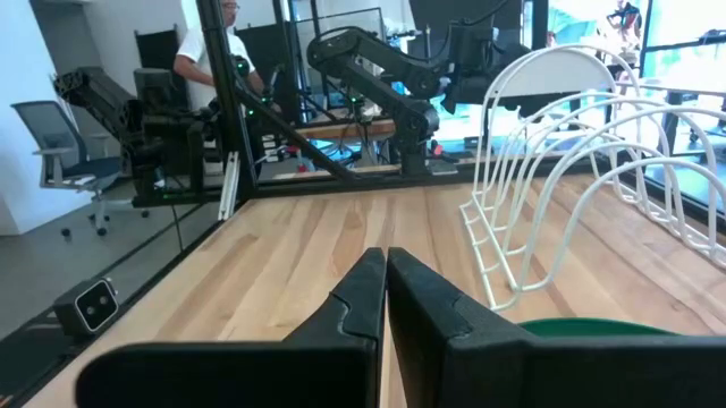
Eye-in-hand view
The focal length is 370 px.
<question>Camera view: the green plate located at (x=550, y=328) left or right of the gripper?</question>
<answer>Right.</answer>
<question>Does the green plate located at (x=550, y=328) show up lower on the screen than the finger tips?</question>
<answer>Yes.</answer>
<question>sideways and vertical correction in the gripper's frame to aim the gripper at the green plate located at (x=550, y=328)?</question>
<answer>Right 5.7in, down 5.8in.</answer>
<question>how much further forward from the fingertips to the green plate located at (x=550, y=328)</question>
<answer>5.9in.</answer>
